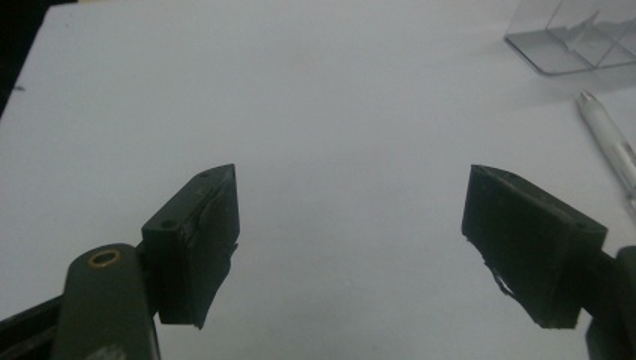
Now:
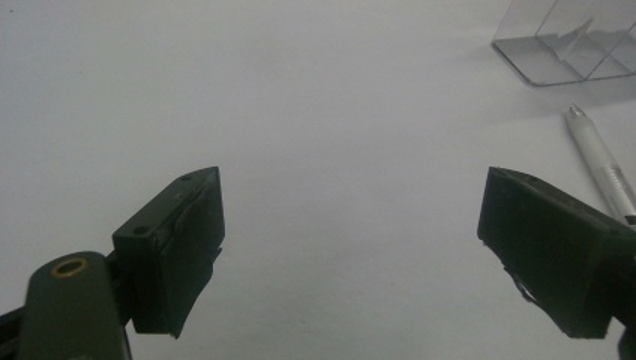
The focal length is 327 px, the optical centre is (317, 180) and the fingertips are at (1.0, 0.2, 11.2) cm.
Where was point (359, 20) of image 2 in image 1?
[378, 20]
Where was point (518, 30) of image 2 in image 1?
[529, 25]
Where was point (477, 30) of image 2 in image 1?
[491, 26]
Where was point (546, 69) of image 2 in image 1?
[557, 59]
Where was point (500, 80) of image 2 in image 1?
[512, 71]
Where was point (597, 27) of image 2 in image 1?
[604, 19]
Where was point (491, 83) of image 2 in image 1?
[505, 74]
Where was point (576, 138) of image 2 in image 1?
[587, 121]
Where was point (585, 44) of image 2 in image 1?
[594, 34]
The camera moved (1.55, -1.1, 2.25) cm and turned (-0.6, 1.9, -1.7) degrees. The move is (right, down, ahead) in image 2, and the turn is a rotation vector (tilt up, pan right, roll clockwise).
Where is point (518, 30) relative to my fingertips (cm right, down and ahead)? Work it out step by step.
In image 1: (529, 25)
Lens distortion: small
Corrected for the turn = (529, 25) rotated by (0.6, -1.9, 1.7) degrees = (519, 30)
Parallax in x = 519 - 518 = 1 px, too small to triangulate
Depth by eye: about 23.5 cm
Right of the camera: about 14.6 cm
Down from the camera: about -10.9 cm
Offset = (right, down, depth) - fingertips = (14.6, -10.9, 23.5) - (1.0, 0.2, 11.2) = (13.6, -11.1, 12.3) cm
Would the fingertips close on that exact spot? no
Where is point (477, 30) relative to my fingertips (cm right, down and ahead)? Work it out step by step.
In image 1: (491, 26)
Lens distortion: small
Corrected for the turn = (491, 26) rotated by (0.6, -1.9, 1.7) degrees = (483, 29)
Parallax in x = 483 - 477 = 6 px, too small to triangulate
Depth by eye: about 26.8 cm
Right of the camera = (x - centre x) * depth / focal length = (477 - 317) * 26.8 / 327 = 13.1 cm
Down from the camera = (y - centre y) * depth / focal length = (30 - 180) * 26.8 / 327 = -12.3 cm
Offset = (right, down, depth) - fingertips = (13.1, -12.3, 26.8) - (1.0, 0.2, 11.2) = (12.1, -12.5, 15.6) cm
Would the fingertips close on that exact spot? no
